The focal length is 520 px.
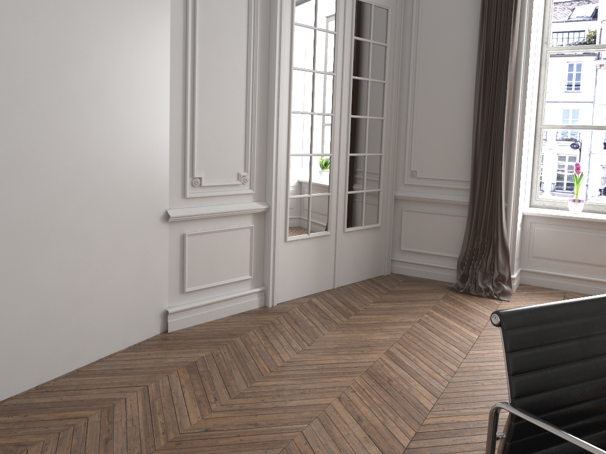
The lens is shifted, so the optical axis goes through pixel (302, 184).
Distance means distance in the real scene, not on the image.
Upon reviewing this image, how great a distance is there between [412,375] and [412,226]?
2253mm

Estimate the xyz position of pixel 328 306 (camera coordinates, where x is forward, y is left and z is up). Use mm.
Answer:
(4092, -201, -955)

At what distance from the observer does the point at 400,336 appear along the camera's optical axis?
11.6 ft

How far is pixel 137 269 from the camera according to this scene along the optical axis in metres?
3.22

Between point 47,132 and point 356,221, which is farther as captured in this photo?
point 356,221

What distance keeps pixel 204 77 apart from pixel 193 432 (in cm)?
219

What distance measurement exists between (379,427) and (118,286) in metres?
1.68

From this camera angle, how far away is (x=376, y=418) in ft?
8.17

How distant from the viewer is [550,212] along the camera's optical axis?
483cm

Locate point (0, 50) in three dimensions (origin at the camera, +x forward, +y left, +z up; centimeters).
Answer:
(240, 139, 62)

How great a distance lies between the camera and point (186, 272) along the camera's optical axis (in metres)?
3.53

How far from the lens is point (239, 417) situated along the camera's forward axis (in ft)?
8.06

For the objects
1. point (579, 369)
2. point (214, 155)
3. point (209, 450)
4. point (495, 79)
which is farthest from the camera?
point (495, 79)

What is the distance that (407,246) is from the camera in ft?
16.7

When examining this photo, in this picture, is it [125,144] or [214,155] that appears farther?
[214,155]

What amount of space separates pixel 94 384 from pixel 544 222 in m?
3.96

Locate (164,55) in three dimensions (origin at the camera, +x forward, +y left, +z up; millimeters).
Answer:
(3286, 868, 810)

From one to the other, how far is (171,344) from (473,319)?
2.18m

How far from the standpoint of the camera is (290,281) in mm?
4197

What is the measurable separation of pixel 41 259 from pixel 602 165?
7256mm

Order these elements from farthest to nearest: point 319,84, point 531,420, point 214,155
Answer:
point 319,84 → point 214,155 → point 531,420

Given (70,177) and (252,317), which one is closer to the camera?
(70,177)

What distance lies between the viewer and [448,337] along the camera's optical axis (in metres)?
3.53
